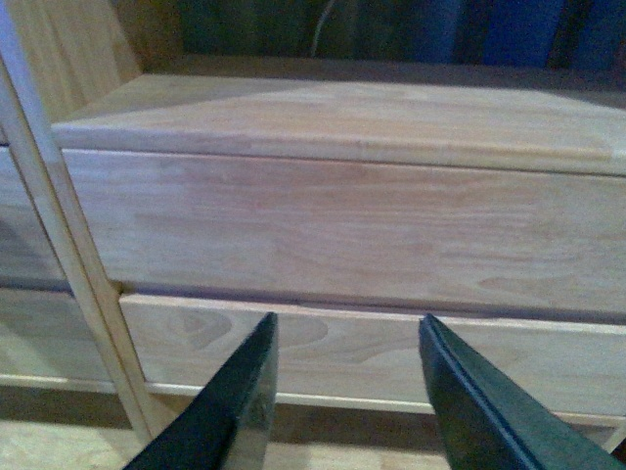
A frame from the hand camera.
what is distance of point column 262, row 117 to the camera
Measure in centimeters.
I'd estimate 30.7 centimeters.

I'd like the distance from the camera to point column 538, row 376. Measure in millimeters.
412 millimeters or so.

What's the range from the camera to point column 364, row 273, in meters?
I'd estimate 0.342 meters.

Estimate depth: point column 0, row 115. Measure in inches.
Close to 10.9 inches.

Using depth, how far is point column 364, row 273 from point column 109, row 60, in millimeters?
I'd say 307 millimeters.

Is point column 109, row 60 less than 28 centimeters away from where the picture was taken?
no

